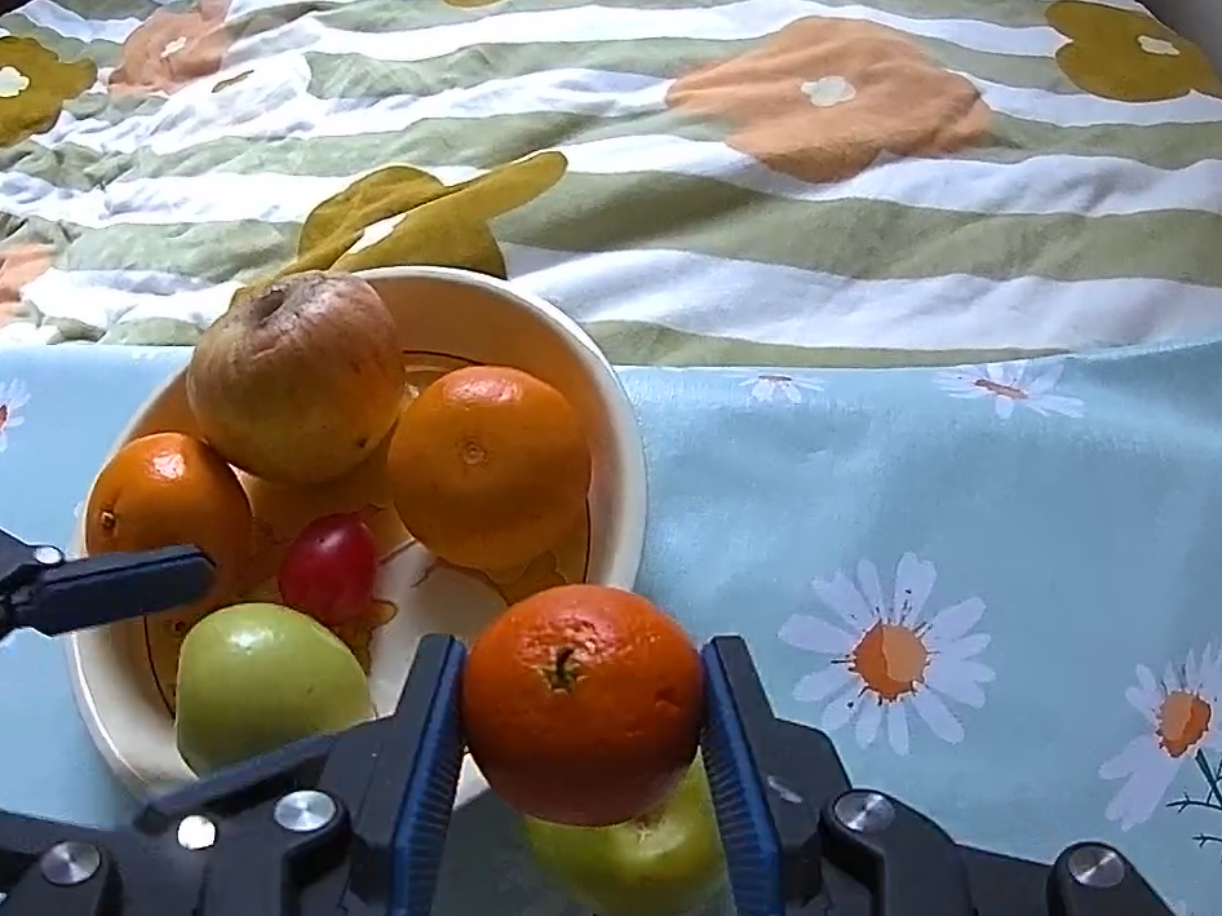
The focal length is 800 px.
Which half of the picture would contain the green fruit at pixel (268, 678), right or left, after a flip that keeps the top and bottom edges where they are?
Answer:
Right
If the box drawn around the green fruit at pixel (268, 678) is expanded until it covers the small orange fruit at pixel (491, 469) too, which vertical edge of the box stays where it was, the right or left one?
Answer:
Left
